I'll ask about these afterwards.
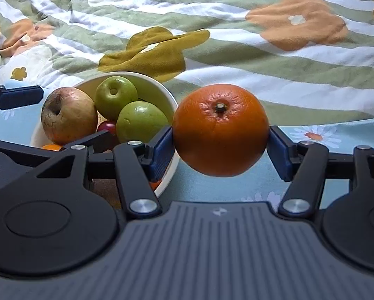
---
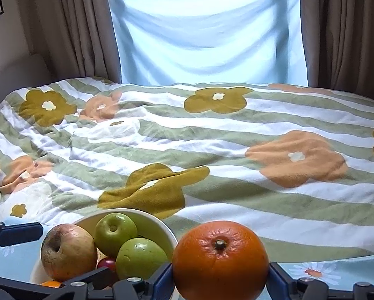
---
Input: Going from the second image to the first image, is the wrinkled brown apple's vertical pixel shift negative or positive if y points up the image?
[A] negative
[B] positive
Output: [B]
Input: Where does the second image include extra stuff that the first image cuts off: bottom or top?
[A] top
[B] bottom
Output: [A]
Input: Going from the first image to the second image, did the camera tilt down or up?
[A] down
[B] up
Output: [B]
